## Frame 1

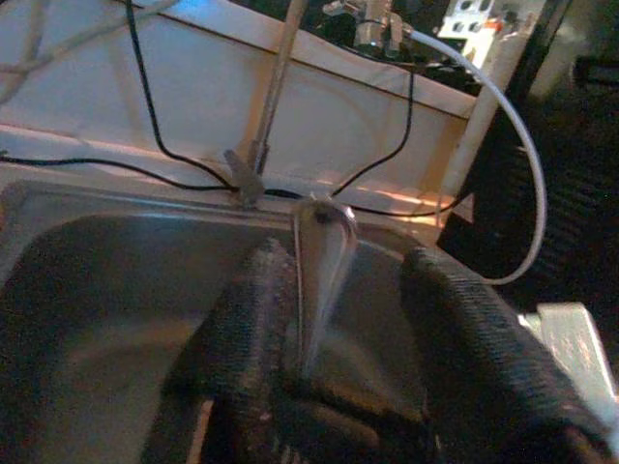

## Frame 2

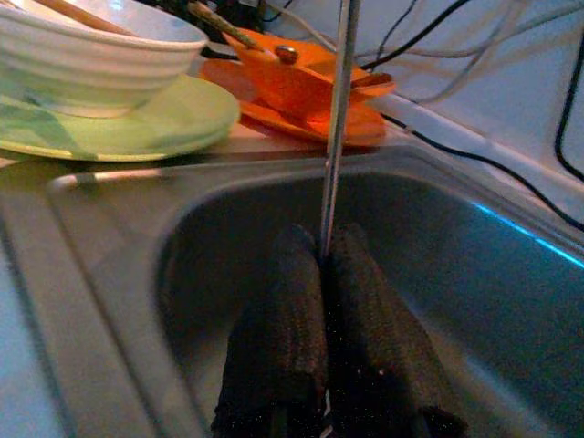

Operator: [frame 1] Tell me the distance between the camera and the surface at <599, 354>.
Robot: Approximately 4.3 inches
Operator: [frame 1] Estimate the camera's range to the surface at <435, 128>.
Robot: Approximately 25.1 inches
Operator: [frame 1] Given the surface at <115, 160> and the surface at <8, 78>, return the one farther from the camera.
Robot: The surface at <115, 160>
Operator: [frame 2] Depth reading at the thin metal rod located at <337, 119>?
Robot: Approximately 3.0 inches
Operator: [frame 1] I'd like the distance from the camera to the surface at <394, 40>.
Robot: Approximately 11.7 inches
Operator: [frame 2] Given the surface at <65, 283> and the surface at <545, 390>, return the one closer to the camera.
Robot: The surface at <65, 283>
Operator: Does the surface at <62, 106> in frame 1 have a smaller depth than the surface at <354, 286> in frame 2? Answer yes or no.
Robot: No
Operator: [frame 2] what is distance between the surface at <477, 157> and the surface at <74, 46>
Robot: Approximately 16.4 inches
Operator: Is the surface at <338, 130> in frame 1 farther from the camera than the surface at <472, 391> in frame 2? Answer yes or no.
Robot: Yes
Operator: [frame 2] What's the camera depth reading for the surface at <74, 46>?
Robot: Approximately 7.2 inches
